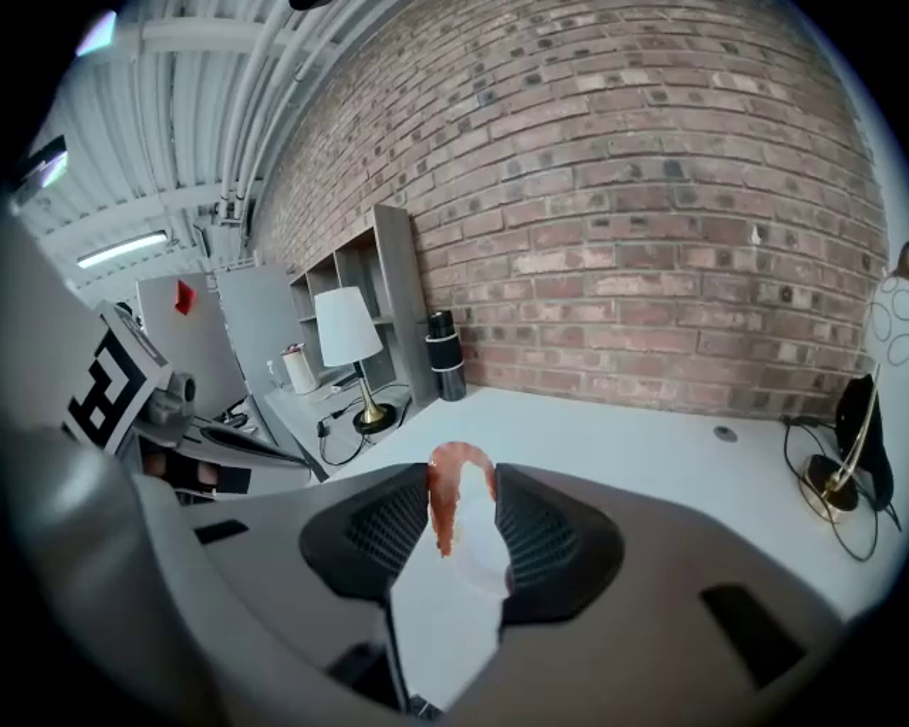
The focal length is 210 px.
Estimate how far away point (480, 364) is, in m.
0.642
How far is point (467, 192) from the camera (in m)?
0.464
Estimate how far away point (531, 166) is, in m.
0.362
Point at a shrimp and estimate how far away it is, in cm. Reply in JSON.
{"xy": [446, 460], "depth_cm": 11.2}
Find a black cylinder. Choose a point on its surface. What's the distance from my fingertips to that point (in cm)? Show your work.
Where the fingertips would meet: pixel (447, 461), depth ~ 10.7 cm
Black cylinder: pixel (446, 357), depth ~ 55.2 cm
Ahead = object depth - fingertip depth = 55.2 - 10.7 = 44.5 cm
Right of the fingertips ~ -3.0 cm
Down from the fingertips ~ -6.1 cm
Straight-line distance = sqrt(ahead**2 + right**2 + down**2) = sqrt(44.5**2 + (-3.0)**2 + (-6.1)**2) = 45.0 cm
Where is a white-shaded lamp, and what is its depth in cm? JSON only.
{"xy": [348, 340], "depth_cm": 46.1}
